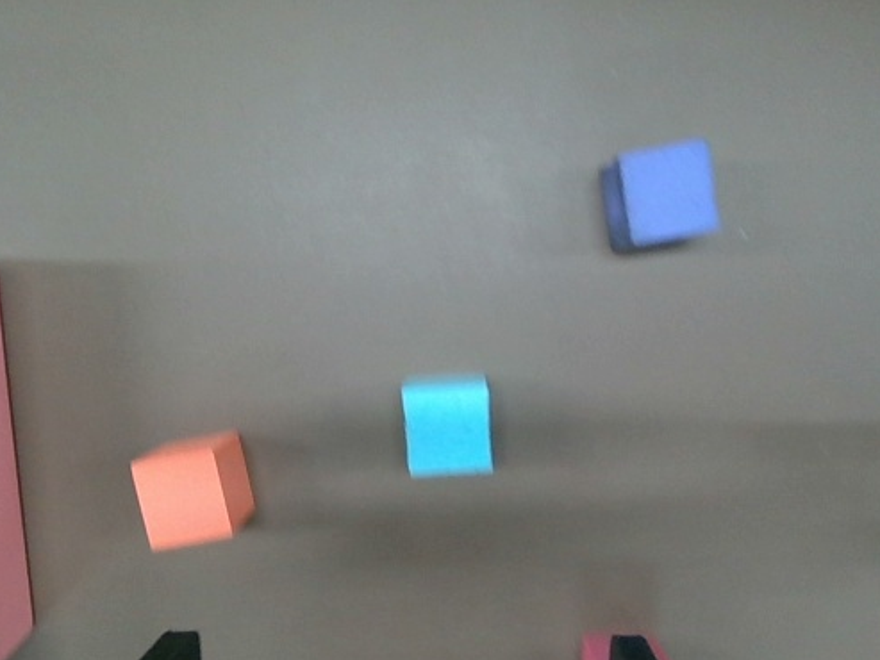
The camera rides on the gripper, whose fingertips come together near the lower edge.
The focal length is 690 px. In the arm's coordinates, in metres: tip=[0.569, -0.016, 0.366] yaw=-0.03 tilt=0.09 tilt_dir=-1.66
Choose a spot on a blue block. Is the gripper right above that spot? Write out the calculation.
Blue block: pixel (443, 407)
Going straight down, the gripper lands at: (438, 400)
Gap right in the image ≈ 0.003 m
Gap up in the image ≈ -0.004 m
Image right, in the arm's axes = (cos(yaw), sin(yaw)) = (cos(-0.03), sin(-0.03)) = (1.000, -0.030)
Image up, in the arm's axes = (-sin(yaw), cos(yaw)) = (0.030, 1.000)
Move = gap right · image right + gap up · image up = 0.003 · (1.000, -0.030) + (-0.004) · (0.030, 1.000) = (0.003, -0.004) m
Target = tip + move = (0.569, -0.016) + (0.003, -0.004) = (0.572, -0.020) m
Length of the move = √(0.003² + (-0.004)²) = 0.005 m
Lined up (within 0.02 m)? 0.005 < 0.02, so yes
